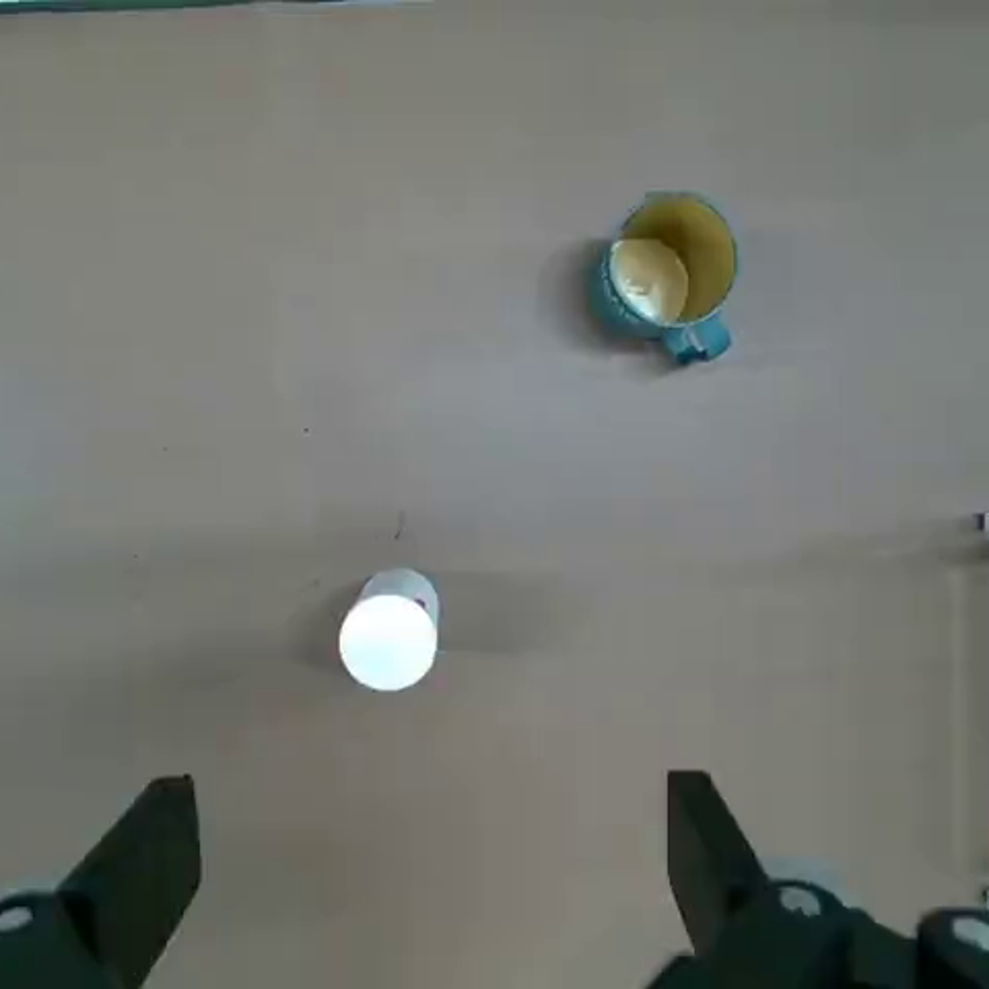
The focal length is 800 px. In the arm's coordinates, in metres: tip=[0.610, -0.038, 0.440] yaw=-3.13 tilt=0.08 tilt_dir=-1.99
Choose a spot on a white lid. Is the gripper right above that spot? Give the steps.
White lid: pixel (390, 635)
Where the gripper would land: (453, 550)
Gap right in the picture ~ -0.036 m
Gap up in the picture ~ -0.040 m
Picture right, in the arm's axes = (cos(yaw), sin(yaw)) = (cos(-3.13), sin(-3.13)) = (-1.000, -0.012)
Picture up, in the arm's axes = (-sin(yaw), cos(yaw)) = (0.012, -1.000)
Move = gap right * picture right + gap up * picture up = -0.036 * (-1.000, -0.012) + (-0.040) * (0.012, -1.000) = (0.036, 0.040) m
Goal = tip + move = (0.610, -0.038) + (0.036, 0.040) = (0.646, 0.002) m
Distance to move = sqrt(0.036**2 + 0.040**2) = 0.054 m
Lined up (within 0.02 m)? 0.054 >= 0.02, so no
